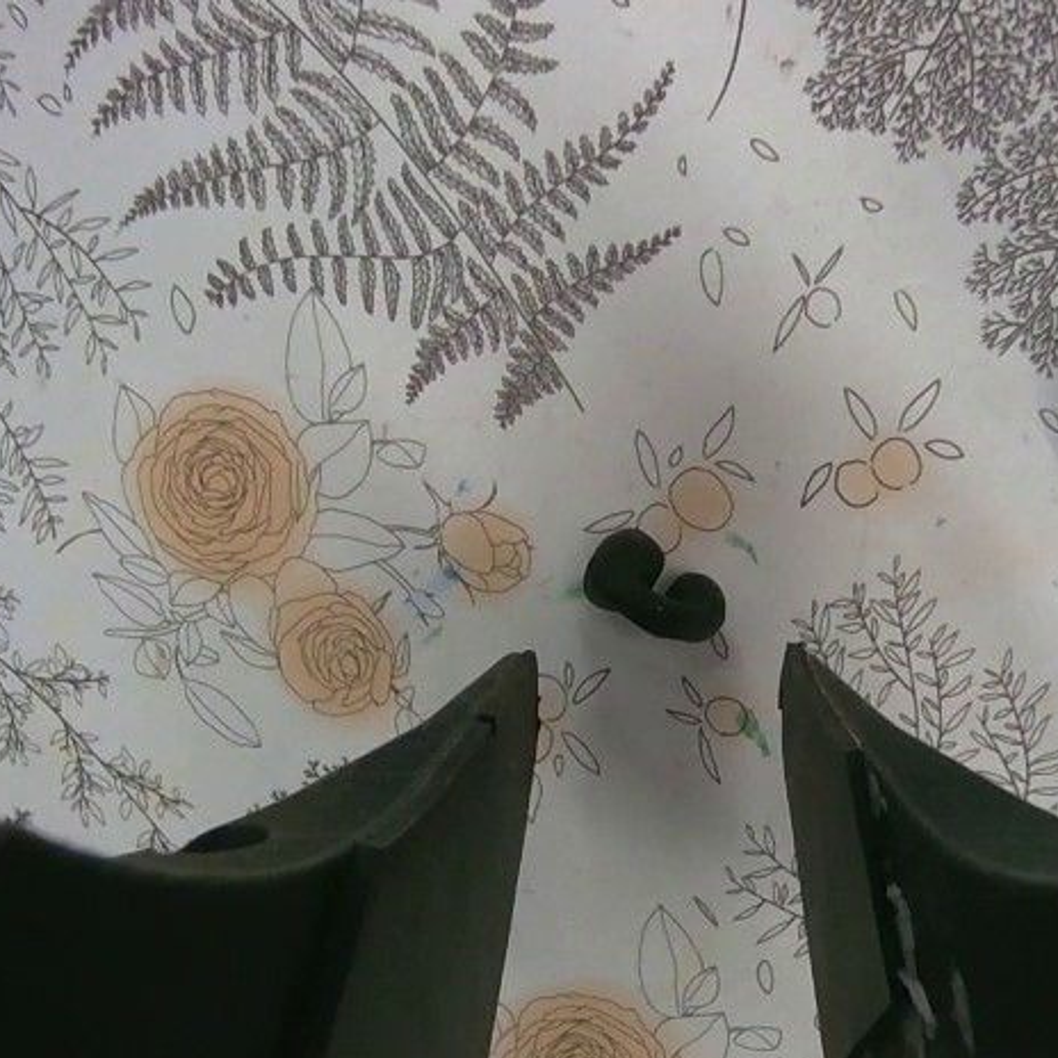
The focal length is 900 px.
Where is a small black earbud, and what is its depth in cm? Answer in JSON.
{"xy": [628, 564], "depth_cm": 17.1}
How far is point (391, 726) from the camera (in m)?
0.186
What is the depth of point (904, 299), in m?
0.161
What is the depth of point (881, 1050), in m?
0.079
